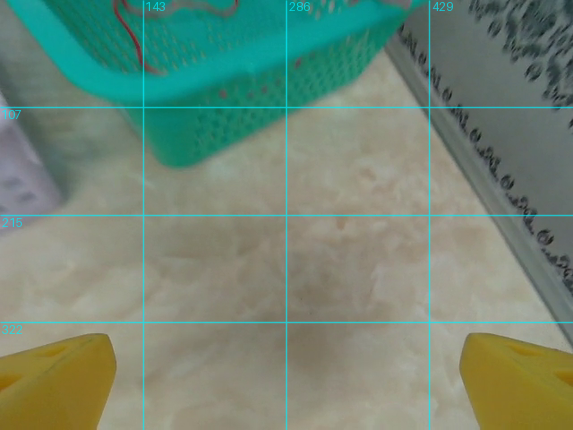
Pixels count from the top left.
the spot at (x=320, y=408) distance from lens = 18.3 centimeters.
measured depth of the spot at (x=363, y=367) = 19.7 centimeters.
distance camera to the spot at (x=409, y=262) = 23.4 centimeters.
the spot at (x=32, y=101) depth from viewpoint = 25.1 centimeters.
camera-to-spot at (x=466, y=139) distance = 36.3 centimeters.
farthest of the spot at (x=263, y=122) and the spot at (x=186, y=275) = The spot at (x=263, y=122).
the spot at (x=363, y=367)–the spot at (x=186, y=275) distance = 11.4 centimeters.
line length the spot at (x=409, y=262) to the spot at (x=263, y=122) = 14.0 centimeters.
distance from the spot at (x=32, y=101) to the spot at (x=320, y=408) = 28.0 centimeters.
